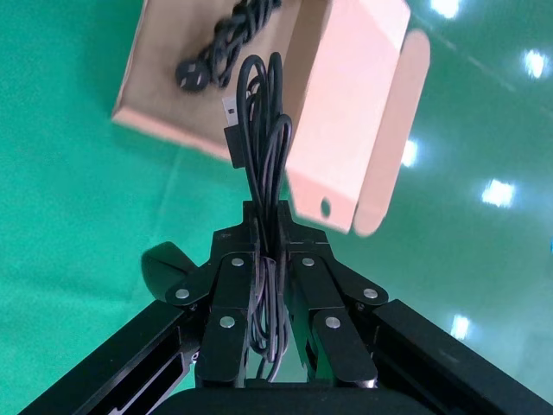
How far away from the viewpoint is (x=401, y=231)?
57.2 centimetres

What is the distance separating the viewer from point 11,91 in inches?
12.18

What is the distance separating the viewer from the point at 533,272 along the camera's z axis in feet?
2.52

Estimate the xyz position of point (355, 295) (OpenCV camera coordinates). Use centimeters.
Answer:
(2.1, 2.3, 10.2)

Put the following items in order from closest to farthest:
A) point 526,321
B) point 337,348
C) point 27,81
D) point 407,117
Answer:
point 337,348 < point 27,81 < point 407,117 < point 526,321

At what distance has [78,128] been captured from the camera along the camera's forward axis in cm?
33.9

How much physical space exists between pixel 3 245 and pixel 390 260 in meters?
0.48

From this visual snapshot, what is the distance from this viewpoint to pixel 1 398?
1.065 feet

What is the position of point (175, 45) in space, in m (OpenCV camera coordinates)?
(-0.104, -0.167, 0.382)

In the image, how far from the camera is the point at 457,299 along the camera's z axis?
654mm

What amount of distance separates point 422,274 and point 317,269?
545 mm

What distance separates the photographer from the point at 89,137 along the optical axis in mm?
345

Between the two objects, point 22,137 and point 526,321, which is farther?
point 526,321

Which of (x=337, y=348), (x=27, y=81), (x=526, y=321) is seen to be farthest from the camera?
(x=526, y=321)

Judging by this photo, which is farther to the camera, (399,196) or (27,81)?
(399,196)

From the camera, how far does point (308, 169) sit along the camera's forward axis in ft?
1.55

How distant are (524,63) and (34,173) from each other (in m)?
0.78

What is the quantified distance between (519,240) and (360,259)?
38.6 centimetres

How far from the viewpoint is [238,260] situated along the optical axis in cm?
11.6

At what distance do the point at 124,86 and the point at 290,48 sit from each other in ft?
0.67

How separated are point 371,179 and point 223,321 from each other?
18.55 inches

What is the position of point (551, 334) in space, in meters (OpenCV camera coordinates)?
(0.567, 0.263, 0.822)

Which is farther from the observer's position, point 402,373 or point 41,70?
point 41,70
